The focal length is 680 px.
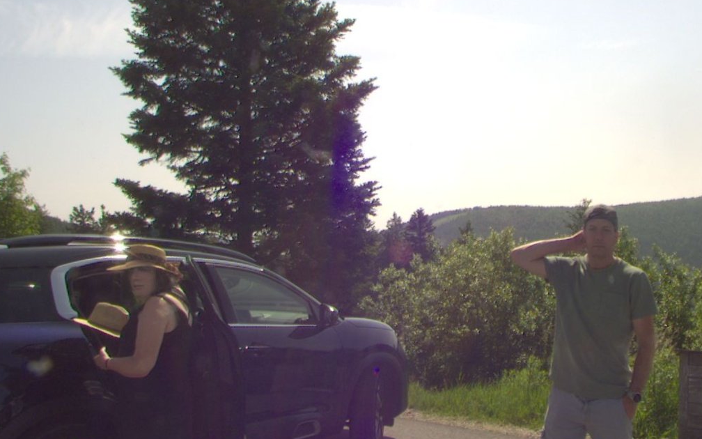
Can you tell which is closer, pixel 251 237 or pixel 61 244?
pixel 61 244

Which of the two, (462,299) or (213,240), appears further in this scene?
(462,299)

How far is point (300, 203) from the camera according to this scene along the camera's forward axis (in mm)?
13898

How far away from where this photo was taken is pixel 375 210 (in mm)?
16794

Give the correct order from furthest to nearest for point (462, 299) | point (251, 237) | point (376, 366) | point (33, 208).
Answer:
1. point (462, 299)
2. point (33, 208)
3. point (251, 237)
4. point (376, 366)

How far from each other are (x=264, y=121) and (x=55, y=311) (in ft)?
43.4

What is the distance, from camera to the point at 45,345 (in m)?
3.49

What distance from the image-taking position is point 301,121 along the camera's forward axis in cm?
1454

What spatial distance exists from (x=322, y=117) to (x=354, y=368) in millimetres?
9558

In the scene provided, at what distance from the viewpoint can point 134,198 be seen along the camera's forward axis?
16.0 m

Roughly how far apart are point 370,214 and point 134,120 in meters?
5.91

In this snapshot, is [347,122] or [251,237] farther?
[251,237]

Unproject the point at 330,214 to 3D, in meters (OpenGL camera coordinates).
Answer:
(-0.42, 0.09, -14.15)

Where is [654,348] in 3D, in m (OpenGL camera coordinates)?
(1.37, -0.56, -3.00)

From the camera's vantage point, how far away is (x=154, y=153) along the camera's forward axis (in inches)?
663

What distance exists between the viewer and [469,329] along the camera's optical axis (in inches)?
760

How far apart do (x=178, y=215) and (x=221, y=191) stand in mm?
2435

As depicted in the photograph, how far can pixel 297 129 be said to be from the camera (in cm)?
1477

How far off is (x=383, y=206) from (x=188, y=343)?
45.3ft

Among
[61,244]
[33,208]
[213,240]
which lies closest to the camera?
[61,244]

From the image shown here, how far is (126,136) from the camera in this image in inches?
664

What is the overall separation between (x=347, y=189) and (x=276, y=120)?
2.12 m

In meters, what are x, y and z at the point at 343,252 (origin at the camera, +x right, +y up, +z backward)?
(-0.15, -0.68, -14.63)
